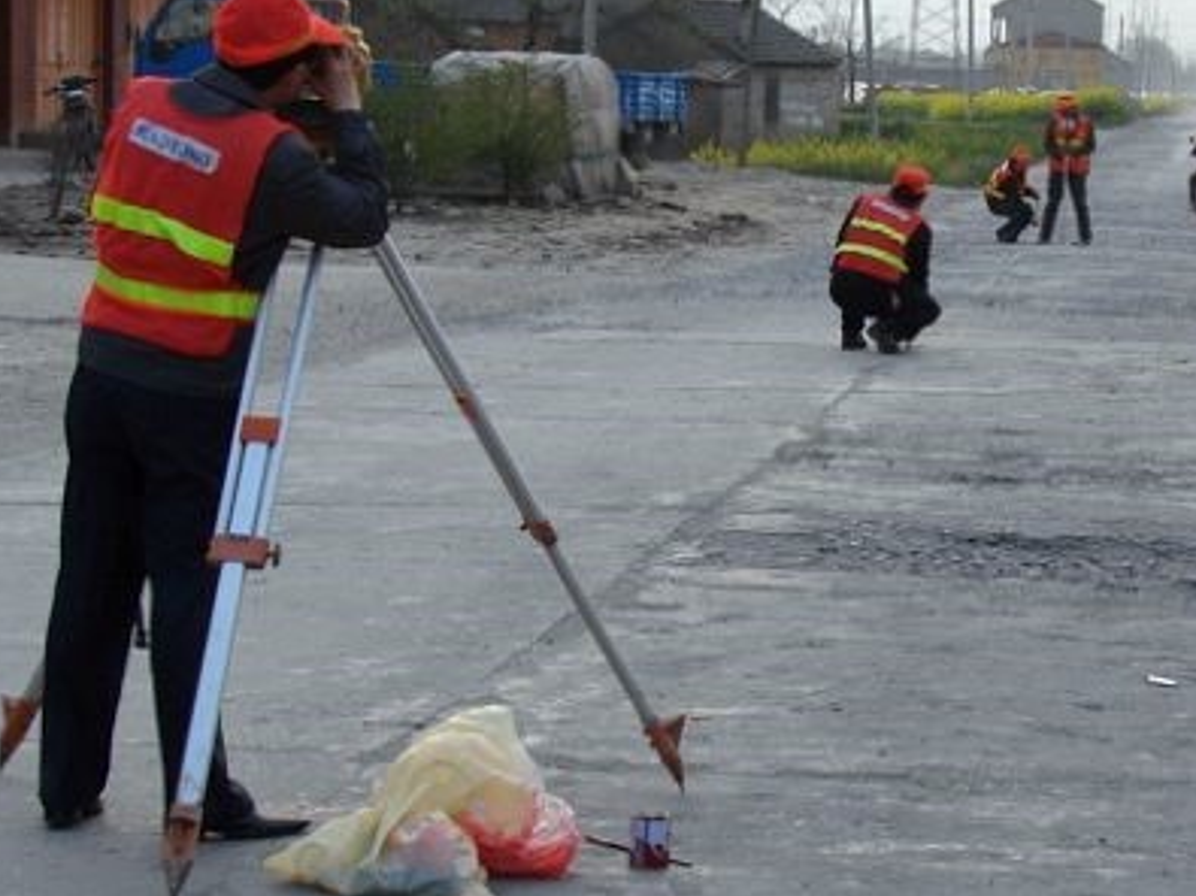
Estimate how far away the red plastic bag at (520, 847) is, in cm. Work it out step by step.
Edges: (465, 833), (581, 834)
Physical span ≈ 22.9 cm
Apparent span = √((581 - 465)² + (834 - 833)²) = 116 px
Focal length ≈ 2990 px
Distance = focal length × physical span / apparent span = 2990 × 22.9 / 116 = 590.3 cm
